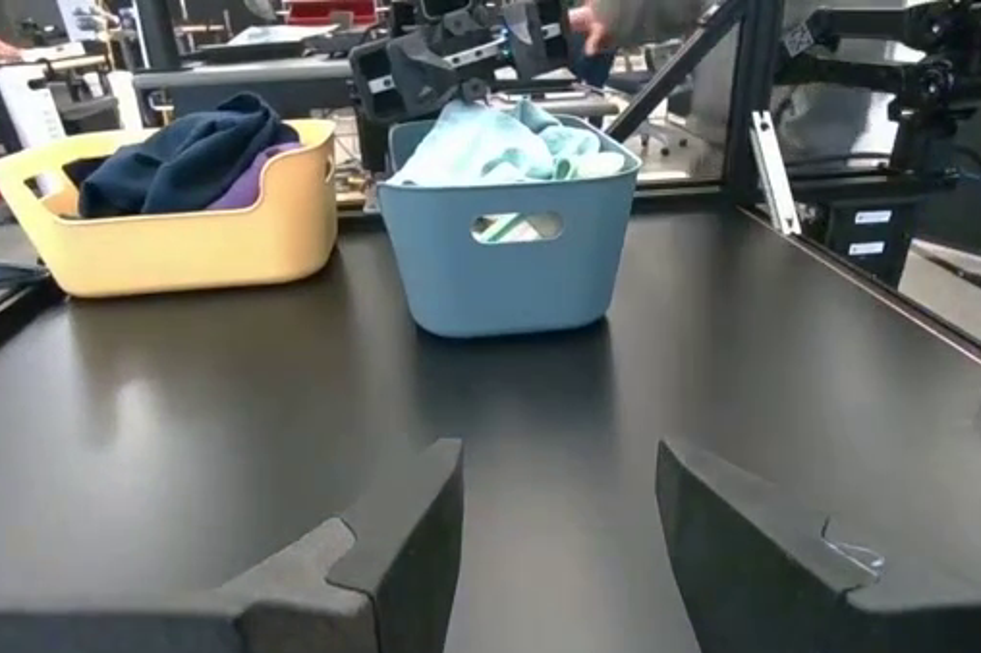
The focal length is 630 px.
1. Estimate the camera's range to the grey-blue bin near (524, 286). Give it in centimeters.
43.5 cm.
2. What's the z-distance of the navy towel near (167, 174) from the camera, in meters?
Roughly 0.507 m from the viewpoint.
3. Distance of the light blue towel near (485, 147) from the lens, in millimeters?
Estimated at 461 mm.
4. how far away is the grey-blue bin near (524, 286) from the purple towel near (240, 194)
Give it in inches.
My estimate is 10.6 in.
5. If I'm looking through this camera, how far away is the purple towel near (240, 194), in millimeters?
The depth is 528 mm.
